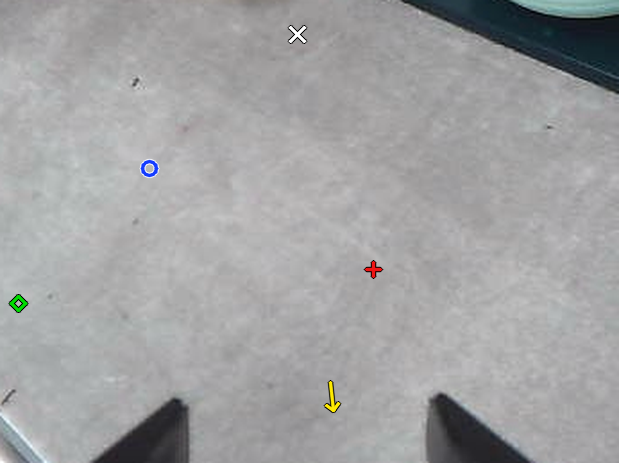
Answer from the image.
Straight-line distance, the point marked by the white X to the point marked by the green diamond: 0.18 meters.
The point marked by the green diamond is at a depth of 0.36 meters.
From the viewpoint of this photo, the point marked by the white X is 0.38 meters away.
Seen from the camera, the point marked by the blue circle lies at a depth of 0.37 meters.
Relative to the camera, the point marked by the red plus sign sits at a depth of 0.32 meters.
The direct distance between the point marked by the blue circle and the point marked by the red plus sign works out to 0.12 meters.
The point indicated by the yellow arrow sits 0.30 meters from the camera.
